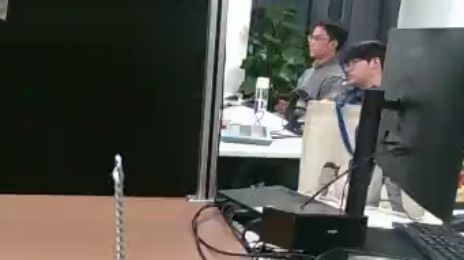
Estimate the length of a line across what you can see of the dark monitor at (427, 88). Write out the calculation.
Physical span ≈ 30.8 cm
Opposite edges: (407, 193), (440, 29)
Span in the image = √((440 − 407)² + (193 − 29)²) = 167 px
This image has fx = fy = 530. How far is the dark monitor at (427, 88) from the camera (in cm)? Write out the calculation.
Distance from the camera = focal length × physical span ÷ span in the image = 530 × 30.8 ÷ 167 = 97.7 cm
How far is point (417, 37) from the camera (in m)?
1.046
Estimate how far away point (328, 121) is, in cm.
144.8
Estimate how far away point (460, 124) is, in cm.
85.2
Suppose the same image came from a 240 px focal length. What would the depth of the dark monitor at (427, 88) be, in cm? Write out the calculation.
Distance from the camera = focal length × physical span ÷ span in the image = 240 × 30.8 ÷ 167 = 44.3 cm
